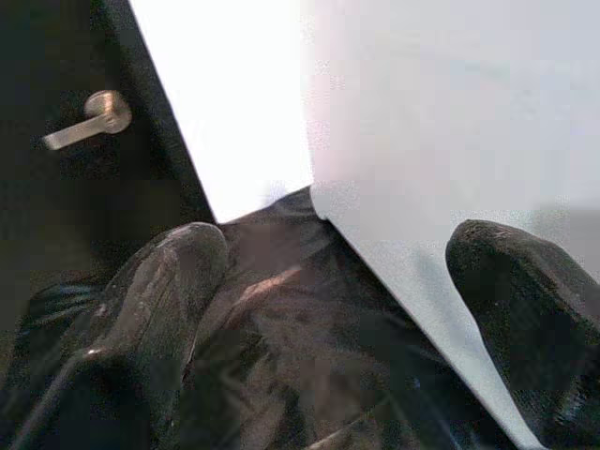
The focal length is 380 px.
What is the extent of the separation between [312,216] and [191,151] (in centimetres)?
20.5

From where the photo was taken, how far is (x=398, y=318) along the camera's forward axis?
0.381 meters

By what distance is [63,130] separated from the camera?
58.2 cm

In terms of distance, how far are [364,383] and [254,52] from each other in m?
0.447

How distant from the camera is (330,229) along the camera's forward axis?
0.532m

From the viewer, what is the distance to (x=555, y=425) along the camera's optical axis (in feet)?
0.209

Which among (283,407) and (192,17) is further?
(192,17)

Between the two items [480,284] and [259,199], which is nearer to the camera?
[480,284]

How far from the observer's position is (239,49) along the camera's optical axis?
0.527m

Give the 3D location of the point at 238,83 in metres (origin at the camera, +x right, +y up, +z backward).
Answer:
(-0.094, 0.200, -0.551)

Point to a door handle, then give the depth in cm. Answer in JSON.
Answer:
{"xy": [86, 130], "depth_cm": 59.5}

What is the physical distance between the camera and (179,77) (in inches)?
20.45

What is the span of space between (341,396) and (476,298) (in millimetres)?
266

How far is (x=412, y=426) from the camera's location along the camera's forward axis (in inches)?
11.50

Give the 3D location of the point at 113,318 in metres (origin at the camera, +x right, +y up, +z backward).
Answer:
(-0.031, -0.015, -0.061)

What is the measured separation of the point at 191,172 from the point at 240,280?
0.210m

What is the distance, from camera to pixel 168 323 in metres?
0.069

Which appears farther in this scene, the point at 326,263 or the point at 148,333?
the point at 326,263
